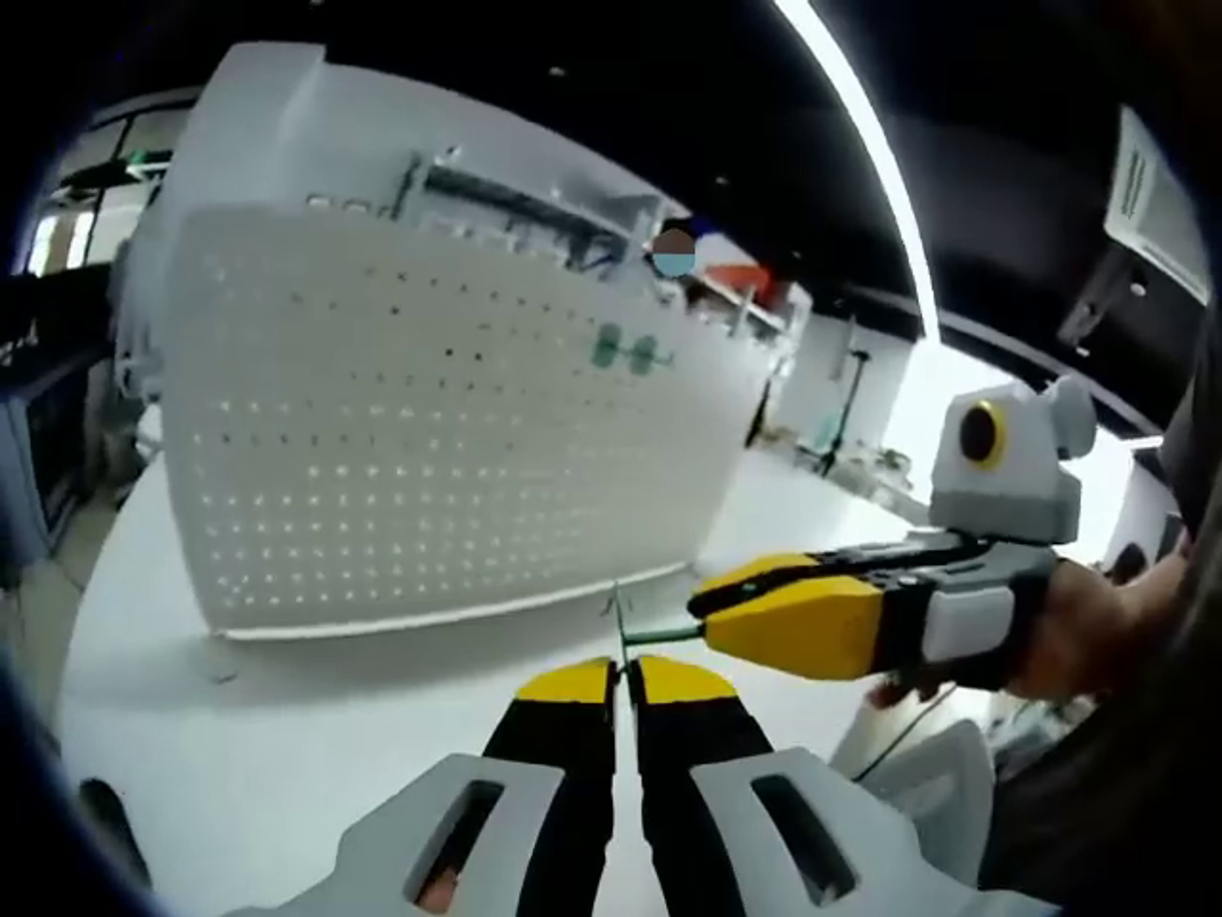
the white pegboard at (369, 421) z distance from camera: 27.2 cm
